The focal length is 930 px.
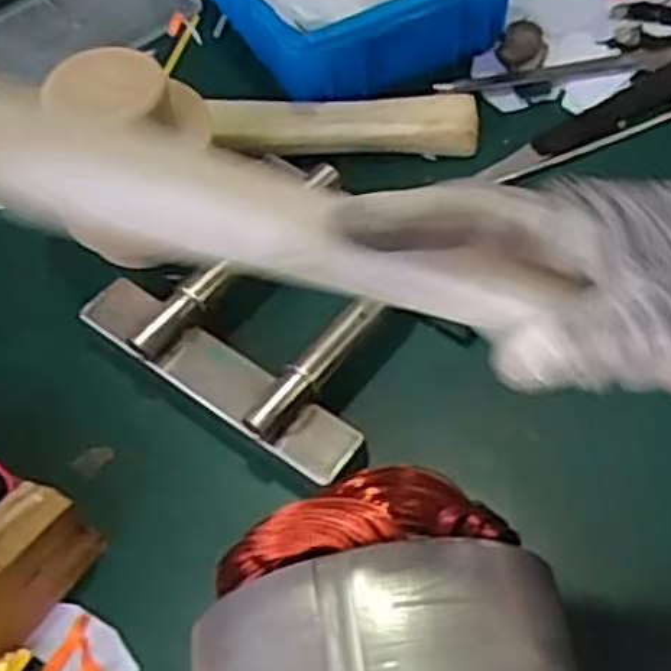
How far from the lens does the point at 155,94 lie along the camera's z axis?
1.807 ft

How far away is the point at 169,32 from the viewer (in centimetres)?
75.8

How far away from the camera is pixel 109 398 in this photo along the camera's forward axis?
1.900ft

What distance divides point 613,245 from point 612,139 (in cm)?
43.1

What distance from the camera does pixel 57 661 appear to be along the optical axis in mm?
489

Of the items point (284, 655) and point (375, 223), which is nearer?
point (375, 223)

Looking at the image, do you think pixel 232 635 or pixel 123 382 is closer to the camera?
pixel 232 635

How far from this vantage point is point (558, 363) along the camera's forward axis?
27.1cm

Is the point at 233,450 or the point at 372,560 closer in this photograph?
the point at 372,560

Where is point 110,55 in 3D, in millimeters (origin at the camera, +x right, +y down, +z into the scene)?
(-131, -164, 554)

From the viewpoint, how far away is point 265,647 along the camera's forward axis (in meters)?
0.344

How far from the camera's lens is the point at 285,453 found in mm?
525

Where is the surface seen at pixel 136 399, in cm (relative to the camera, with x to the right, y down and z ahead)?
(-11.9, 3.8, 57.5)

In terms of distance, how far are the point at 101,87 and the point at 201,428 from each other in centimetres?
20.5

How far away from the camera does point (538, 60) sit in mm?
713

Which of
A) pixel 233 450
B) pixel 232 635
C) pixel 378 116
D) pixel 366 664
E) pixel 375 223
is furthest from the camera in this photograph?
pixel 378 116

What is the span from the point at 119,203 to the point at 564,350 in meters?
0.132

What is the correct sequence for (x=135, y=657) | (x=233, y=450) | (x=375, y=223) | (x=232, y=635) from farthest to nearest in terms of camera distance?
(x=233, y=450), (x=135, y=657), (x=232, y=635), (x=375, y=223)

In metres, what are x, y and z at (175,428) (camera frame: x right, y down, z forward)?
(-0.093, 0.055, 0.562)

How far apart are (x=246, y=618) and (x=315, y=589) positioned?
0.104 ft

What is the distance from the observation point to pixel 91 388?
0.583 metres

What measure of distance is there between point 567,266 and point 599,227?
15mm

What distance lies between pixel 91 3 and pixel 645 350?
645mm
